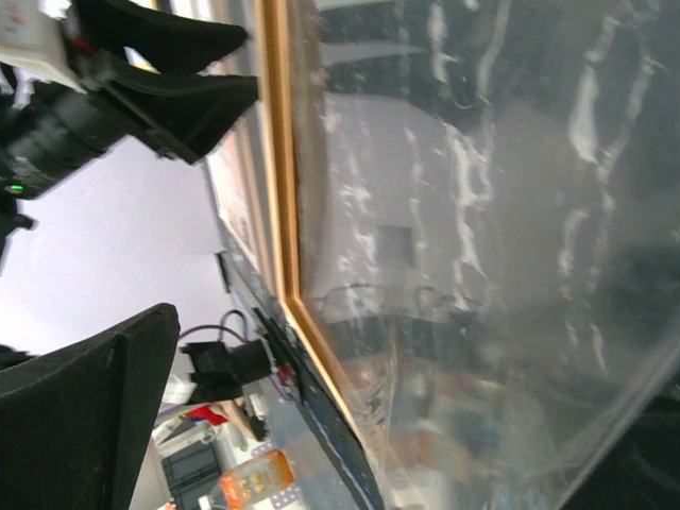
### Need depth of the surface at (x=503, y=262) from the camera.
About 19.3 centimeters.

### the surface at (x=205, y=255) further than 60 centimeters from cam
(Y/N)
Y.

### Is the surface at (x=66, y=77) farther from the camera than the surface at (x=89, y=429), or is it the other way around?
The surface at (x=66, y=77).

